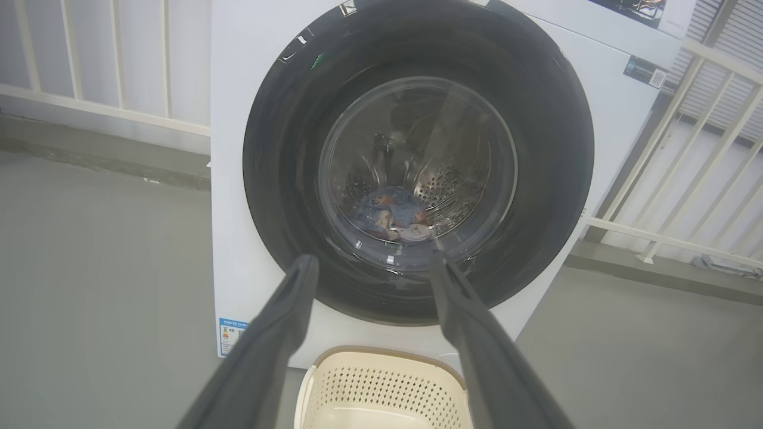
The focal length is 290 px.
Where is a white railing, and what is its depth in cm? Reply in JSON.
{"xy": [660, 237], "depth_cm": 136.7}
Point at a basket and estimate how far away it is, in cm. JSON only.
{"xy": [372, 388], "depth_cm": 58.5}
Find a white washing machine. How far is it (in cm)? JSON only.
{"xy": [427, 121], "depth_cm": 42.8}
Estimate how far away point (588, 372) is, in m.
0.825
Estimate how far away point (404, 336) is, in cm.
57.3
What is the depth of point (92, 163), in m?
1.185
